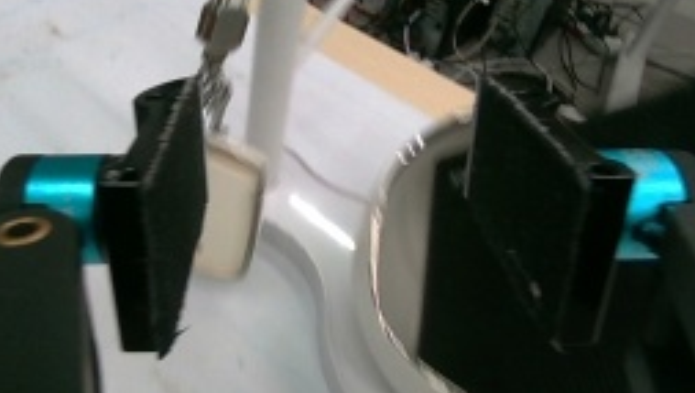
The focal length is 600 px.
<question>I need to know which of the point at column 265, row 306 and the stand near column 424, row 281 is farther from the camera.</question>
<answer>the point at column 265, row 306</answer>
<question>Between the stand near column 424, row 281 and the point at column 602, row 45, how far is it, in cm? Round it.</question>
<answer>about 175 cm</answer>
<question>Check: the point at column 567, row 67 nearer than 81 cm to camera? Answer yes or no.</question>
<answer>no</answer>
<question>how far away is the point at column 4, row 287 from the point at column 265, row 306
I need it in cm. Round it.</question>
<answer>about 22 cm</answer>
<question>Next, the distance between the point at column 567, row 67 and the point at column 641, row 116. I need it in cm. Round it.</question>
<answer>about 163 cm</answer>
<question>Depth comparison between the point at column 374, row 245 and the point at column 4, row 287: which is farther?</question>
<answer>the point at column 374, row 245</answer>
